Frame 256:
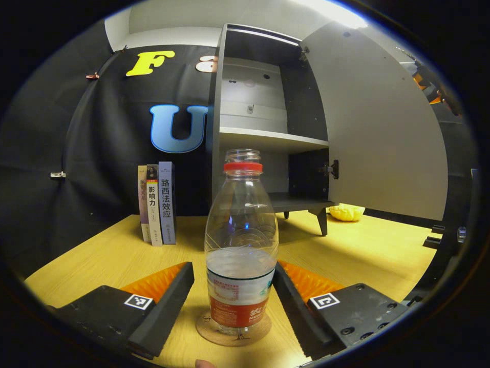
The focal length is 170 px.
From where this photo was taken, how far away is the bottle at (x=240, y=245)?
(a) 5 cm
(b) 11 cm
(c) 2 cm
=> b
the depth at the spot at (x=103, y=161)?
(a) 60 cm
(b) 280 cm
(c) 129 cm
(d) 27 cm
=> a
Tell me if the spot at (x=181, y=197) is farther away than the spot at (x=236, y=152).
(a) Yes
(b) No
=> a
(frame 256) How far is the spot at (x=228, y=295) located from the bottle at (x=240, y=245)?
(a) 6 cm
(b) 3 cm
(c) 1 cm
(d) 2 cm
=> a
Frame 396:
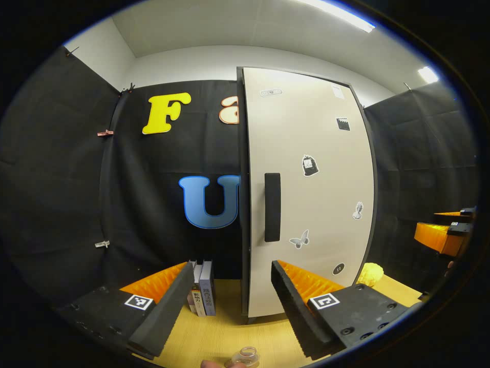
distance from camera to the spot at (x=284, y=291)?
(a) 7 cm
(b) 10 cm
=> b
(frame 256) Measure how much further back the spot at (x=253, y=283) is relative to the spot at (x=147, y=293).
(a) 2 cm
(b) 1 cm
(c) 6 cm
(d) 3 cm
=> d
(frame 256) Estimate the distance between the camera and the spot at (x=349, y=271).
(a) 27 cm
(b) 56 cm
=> a
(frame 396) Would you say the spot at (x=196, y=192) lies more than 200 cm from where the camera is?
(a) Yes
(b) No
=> b
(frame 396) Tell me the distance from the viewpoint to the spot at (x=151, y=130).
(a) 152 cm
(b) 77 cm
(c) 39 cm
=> b
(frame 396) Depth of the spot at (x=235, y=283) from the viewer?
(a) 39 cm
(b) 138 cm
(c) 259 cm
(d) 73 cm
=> d
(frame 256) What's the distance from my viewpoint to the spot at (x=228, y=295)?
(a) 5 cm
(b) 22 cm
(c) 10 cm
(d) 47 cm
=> c
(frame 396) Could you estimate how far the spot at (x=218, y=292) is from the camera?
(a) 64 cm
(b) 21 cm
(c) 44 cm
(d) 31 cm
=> a
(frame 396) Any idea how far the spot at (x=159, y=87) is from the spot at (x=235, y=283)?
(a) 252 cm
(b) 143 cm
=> b
